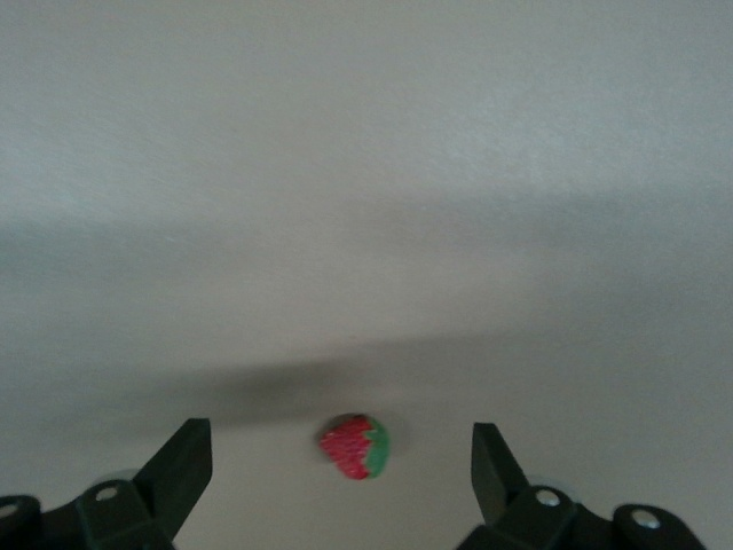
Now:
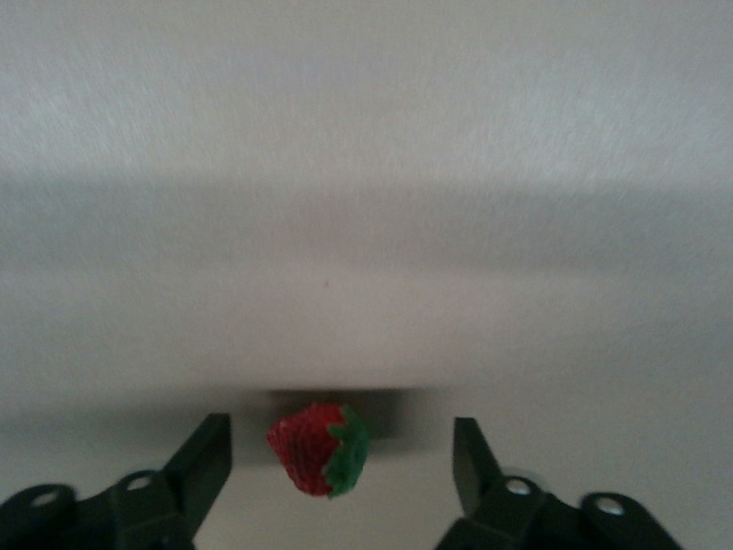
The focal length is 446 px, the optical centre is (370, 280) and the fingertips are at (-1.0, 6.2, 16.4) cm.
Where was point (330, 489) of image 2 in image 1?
[365, 474]
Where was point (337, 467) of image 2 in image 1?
[368, 461]
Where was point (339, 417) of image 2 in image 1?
[365, 429]
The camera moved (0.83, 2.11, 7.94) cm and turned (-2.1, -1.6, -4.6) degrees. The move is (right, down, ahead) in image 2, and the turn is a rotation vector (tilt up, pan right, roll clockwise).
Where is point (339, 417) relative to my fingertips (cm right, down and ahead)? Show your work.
Match in image 1: (365, 429)
Lens distortion: small
Without the rotation = (365, 429) rotated by (2.1, 1.6, 4.6) degrees = (366, 411)
Parallax in x = 366 - 339 = 27 px
Pixels from centre = 366 - 370 = -4 px
Depth = (focal length × move right - pixels from centre × move ahead) / parallax = (446 × 0.83 - (-4) × 7.94) / 27 = (370.18 - (-31.76)) / 27 = 401.94 / 27 = 14.9 cm
Right of the camera = (x - centre x) × depth / focal length = (339 - 370) × 14.9 / 446 = -1.0 cm
Down from the camera = (y - centre y) × depth / focal length = (417 - 280) × 14.9 / 446 = 4.6 cm
Offset = (right, down, depth) - fingertips = (-1.0, 4.6, 14.9) - (-1.0, 6.2, 16.4) = (0.0, -1.6, -1.5) cm
If I closed now, would that point be between the fingertips? maybe
